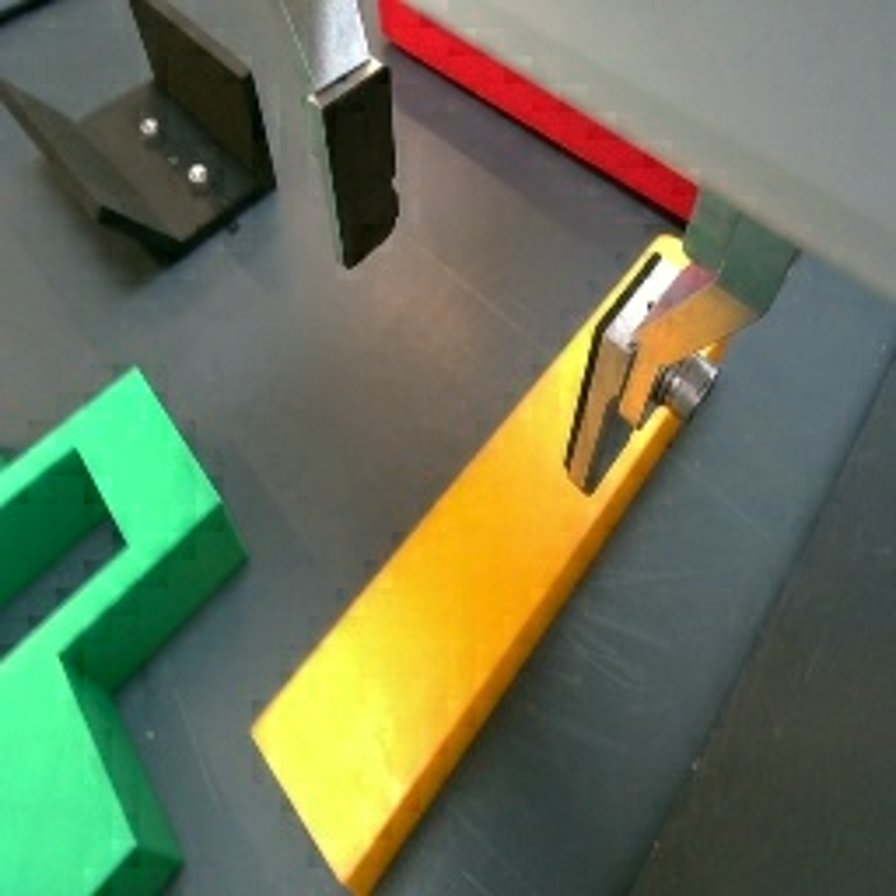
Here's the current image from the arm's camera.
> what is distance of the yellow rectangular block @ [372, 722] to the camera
It's 13.8 centimetres away.
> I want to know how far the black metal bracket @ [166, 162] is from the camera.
Roughly 29.9 centimetres from the viewpoint.
